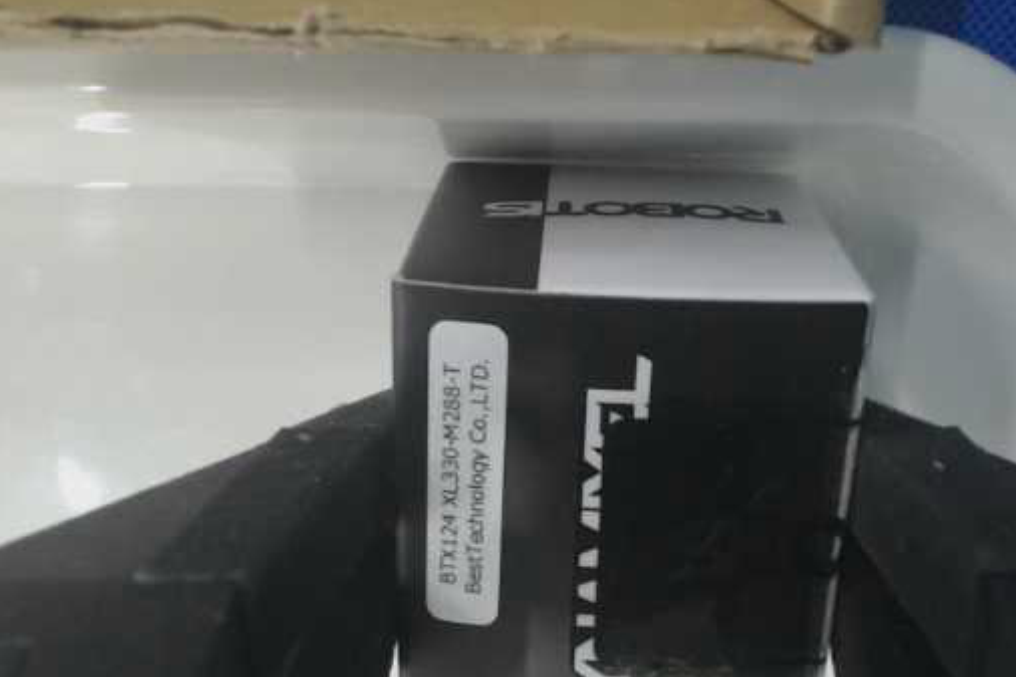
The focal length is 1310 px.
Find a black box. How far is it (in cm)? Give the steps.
Pixel: (627, 344)
Edges: (397, 463), (849, 481)
Size in pixels = sqrt((849 - 397)^2 + (481 - 463)^2) = 452 px
True size: about 4.5 cm
Depth = focal length * true size / size in pixels = 1310 * 4.5 / 452 = 13.0 cm
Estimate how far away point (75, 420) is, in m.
0.188
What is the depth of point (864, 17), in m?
0.112
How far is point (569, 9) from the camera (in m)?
0.121
